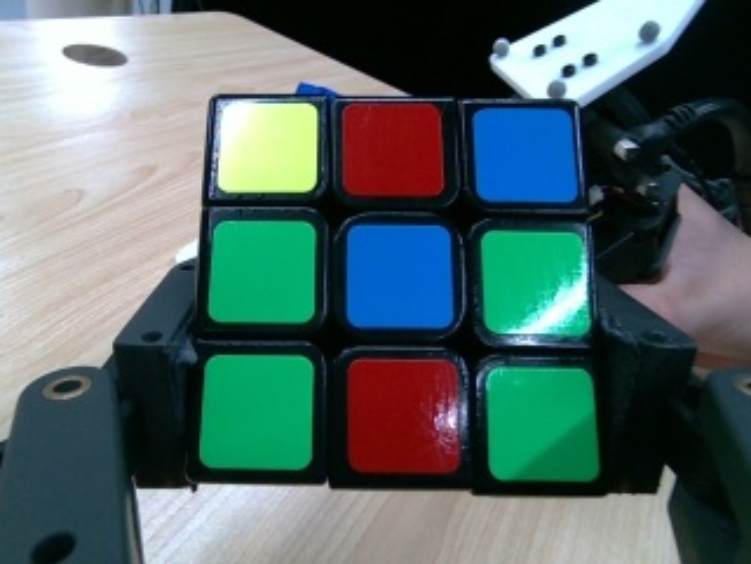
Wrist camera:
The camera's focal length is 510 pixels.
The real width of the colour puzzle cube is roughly 6.2 cm.
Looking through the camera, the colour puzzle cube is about 7.7 cm away.
